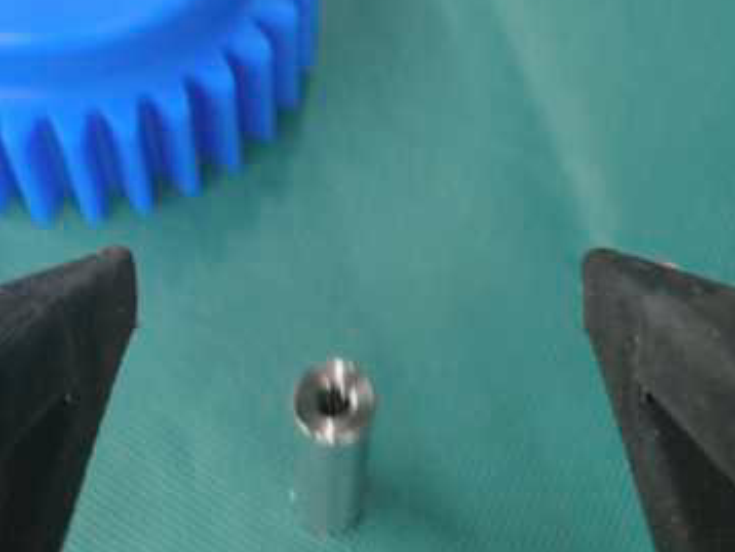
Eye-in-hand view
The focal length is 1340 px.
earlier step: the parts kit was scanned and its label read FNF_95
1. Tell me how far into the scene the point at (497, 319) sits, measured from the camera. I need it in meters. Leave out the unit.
0.228
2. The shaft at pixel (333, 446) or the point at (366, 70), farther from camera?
point at (366, 70)
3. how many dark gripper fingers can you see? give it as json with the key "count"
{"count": 2}
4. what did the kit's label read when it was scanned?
FNF_95
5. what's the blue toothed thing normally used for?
it meshes with other toothed parts to pass on turning motion.
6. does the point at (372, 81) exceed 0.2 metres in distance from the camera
yes
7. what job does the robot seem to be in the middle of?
looks like assembling gear parts
